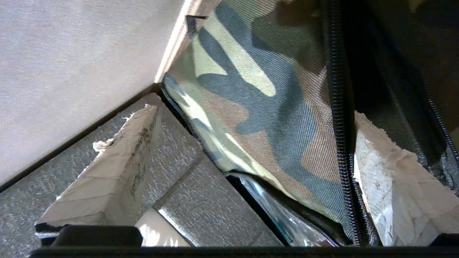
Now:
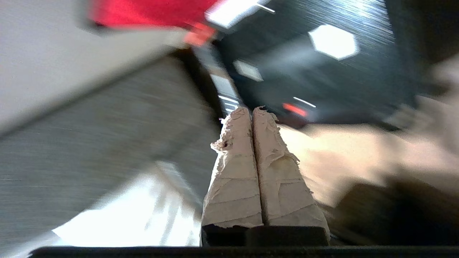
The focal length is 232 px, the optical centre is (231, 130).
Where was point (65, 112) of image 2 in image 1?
[32, 172]
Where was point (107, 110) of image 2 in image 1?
[79, 162]
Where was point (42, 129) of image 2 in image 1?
[6, 196]
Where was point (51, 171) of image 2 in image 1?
[20, 243]
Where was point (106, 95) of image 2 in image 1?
[77, 146]
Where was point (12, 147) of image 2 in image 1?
out of view
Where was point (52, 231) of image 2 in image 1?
out of view
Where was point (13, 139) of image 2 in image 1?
out of view
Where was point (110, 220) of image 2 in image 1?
out of view
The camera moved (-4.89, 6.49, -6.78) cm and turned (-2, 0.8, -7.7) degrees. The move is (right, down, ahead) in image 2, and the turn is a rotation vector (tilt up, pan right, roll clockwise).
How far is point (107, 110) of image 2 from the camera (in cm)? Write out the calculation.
Match in image 1: (79, 162)
Lens distortion: small
With the camera's turn undone = (79, 162) rotated by (2, -0.8, 7.7) degrees = (72, 133)
Parallax in x = 72 - 107 = -35 px
Pixels from centre = 72 - 231 = -159 px
Depth = (focal length · move right - pixels from centre · move ahead) / parallax = (232 · (-4.89) - (-159) · (-6.78)) / (-35) = (-1134.48 - 1078.02) / (-35) = -2212.5 / (-35) = 63.2 cm
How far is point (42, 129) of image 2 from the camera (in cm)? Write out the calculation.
Match in image 1: (6, 196)
Lens distortion: small
With the camera's turn undone = (6, 196) rotated by (2, -0.8, 7.7) degrees = (-5, 157)
Parallax in x = -5 - 42 = -47 px
Pixels from centre = -5 - 231 = -236 px
Depth = (focal length · move right - pixels from centre · move ahead) / parallax = (232 · (-4.89) - (-236) · (-6.78)) / (-47) = (-1134.48 - 1600.08) / (-47) = -2734.56 / (-47) = 58.2 cm
